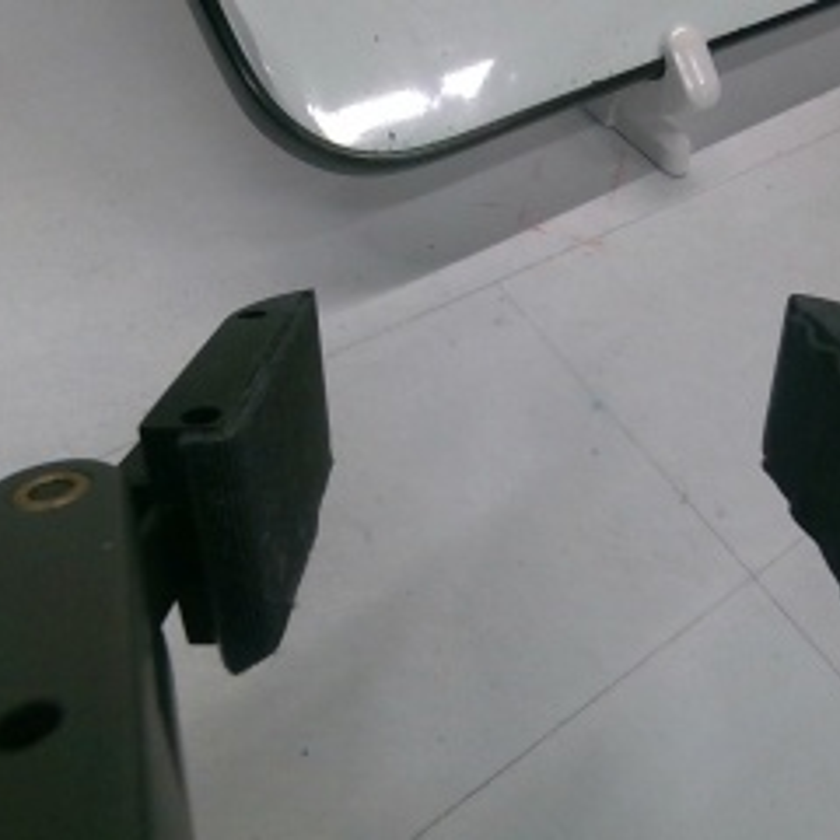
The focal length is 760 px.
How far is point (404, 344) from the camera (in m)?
0.18
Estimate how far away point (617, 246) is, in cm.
20.4
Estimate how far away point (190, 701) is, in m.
0.13
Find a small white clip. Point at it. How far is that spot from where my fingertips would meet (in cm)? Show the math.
Where the fingertips would meet: pixel (537, 387), depth: about 10.8 cm
Small white clip: pixel (642, 113), depth: about 21.8 cm
Forward = object depth - fingertip depth = 21.8 - 10.8 = 11.0 cm
Right of the fingertips: about 3.5 cm
Down from the fingertips: about -8.4 cm
Distance = sqrt(forward^2 + right^2 + down^2) = sqrt(11.0^2 + 3.5^2 + (-8.4)^2) = 14.3 cm
